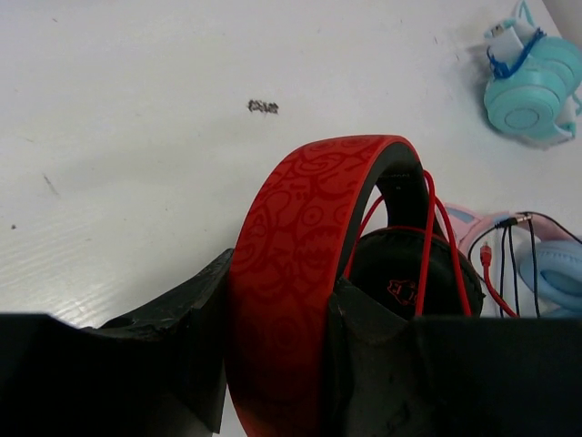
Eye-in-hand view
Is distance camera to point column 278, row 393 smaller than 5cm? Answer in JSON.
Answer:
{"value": false}
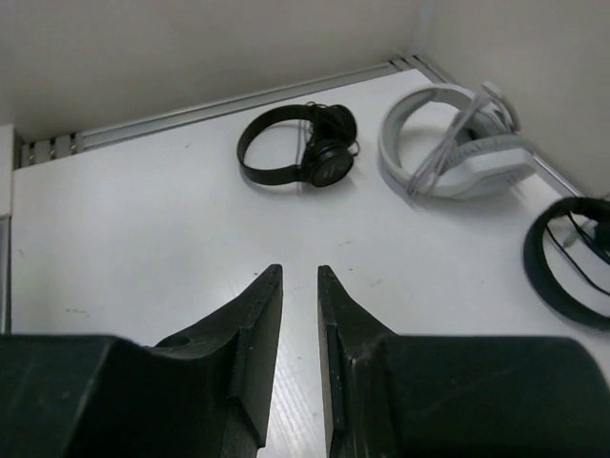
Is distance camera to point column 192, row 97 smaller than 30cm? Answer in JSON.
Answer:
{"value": false}
